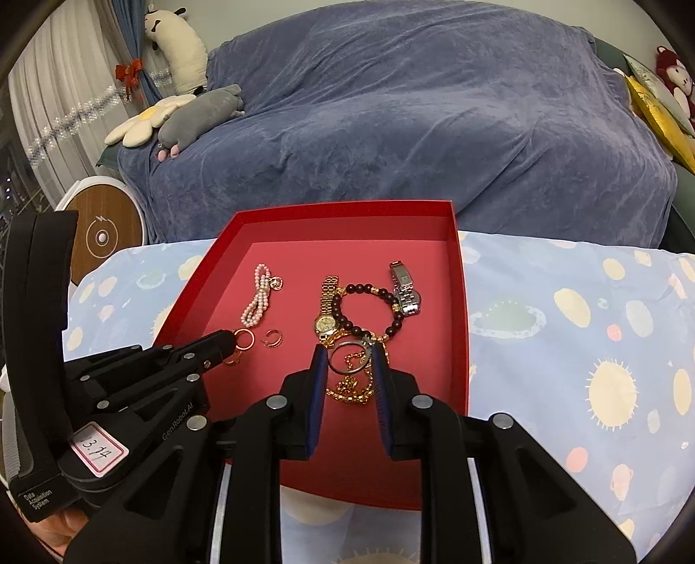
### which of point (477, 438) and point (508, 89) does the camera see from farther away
It's point (508, 89).

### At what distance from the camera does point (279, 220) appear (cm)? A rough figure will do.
About 29 cm from the camera.

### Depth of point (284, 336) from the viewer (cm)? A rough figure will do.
Approximately 23 cm.

